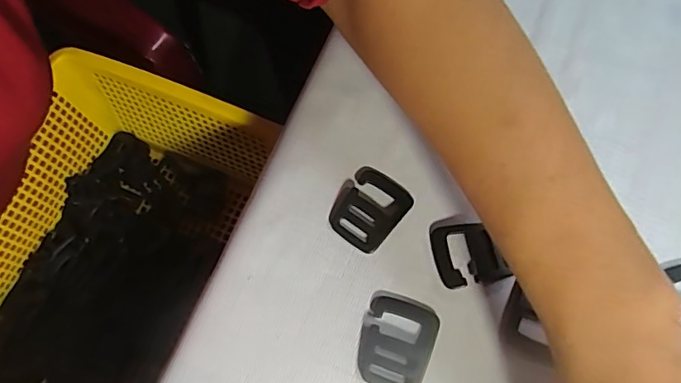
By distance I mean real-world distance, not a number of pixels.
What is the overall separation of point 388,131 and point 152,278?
254mm

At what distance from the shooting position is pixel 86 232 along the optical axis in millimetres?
431

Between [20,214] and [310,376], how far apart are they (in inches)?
11.85

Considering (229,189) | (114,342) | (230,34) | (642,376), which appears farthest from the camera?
(230,34)

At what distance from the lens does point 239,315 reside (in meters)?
0.261

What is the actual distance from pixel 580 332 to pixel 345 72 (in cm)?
18.6

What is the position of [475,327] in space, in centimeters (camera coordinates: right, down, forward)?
(6.8, 6.8, 26.1)

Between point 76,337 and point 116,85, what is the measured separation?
211 mm

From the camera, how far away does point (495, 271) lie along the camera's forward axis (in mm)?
268

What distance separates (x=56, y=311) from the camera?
40.8 centimetres

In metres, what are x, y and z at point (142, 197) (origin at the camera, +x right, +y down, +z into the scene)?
(-0.184, 0.005, 0.454)

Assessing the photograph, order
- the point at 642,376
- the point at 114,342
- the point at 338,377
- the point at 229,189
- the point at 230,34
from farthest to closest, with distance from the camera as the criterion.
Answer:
the point at 230,34 → the point at 229,189 → the point at 114,342 → the point at 338,377 → the point at 642,376

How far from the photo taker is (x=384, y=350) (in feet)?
0.827

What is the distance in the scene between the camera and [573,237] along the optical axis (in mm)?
197

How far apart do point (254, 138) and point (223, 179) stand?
0.303 ft

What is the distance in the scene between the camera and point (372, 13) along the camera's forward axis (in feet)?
0.739

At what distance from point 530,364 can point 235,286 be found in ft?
0.498

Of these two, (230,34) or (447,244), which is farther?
(230,34)

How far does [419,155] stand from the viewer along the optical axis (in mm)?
292

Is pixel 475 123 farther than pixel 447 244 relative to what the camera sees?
No

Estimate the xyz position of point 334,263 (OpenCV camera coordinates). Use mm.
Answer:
(-4, 38, 269)

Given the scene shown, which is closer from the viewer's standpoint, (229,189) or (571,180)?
(571,180)

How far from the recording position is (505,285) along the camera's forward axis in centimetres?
26.9
